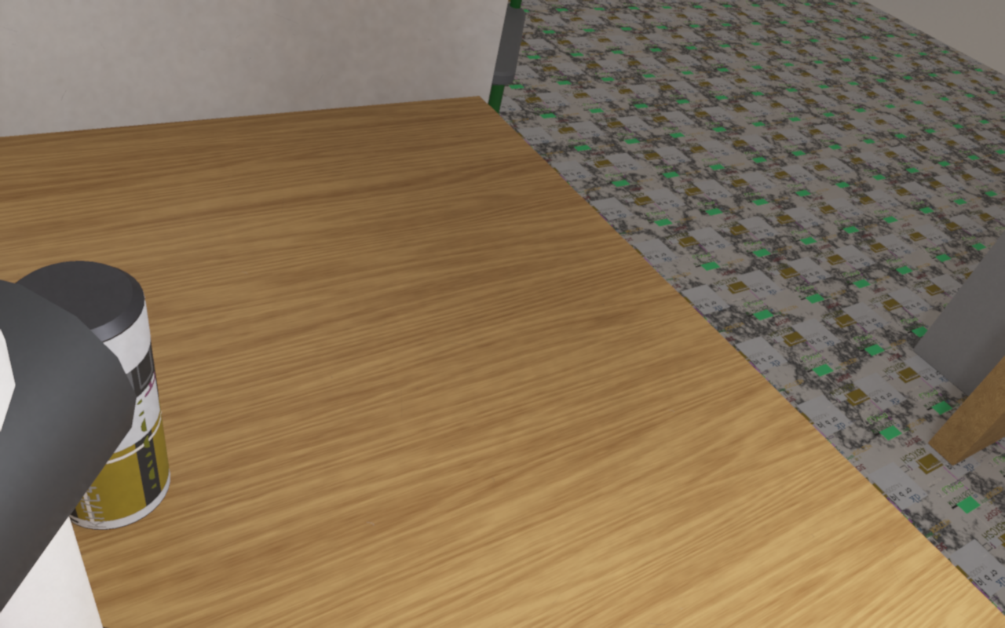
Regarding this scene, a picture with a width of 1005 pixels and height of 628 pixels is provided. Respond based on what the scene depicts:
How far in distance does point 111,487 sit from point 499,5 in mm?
581

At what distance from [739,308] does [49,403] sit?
187.4cm

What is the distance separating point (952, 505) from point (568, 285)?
4.440ft

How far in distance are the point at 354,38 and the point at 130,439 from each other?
46.9cm

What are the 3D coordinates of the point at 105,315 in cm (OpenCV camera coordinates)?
(-15.9, 0.1, 30.8)

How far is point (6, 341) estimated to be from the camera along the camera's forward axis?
17.6cm

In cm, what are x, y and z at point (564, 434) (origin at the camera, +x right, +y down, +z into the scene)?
(3.9, 7.6, 48.8)

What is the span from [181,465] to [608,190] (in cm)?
191.8

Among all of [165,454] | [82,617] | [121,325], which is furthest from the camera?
[165,454]

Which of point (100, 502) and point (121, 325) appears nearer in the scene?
point (121, 325)

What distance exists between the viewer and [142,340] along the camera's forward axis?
1.068 feet

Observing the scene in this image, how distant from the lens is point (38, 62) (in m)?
0.581

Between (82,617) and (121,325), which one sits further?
(121,325)

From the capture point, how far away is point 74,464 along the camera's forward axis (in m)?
0.184

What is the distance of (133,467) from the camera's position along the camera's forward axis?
1.178 ft

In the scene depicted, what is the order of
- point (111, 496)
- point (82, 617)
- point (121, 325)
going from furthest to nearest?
point (111, 496) → point (121, 325) → point (82, 617)

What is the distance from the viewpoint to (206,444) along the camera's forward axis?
43.0cm

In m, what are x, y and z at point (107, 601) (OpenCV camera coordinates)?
(-0.183, 0.133, 0.357)

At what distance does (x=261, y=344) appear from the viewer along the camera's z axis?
49.4 cm

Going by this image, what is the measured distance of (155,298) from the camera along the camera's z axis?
0.505 meters

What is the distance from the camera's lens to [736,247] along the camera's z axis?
2.129m

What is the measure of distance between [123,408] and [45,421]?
0.026 m
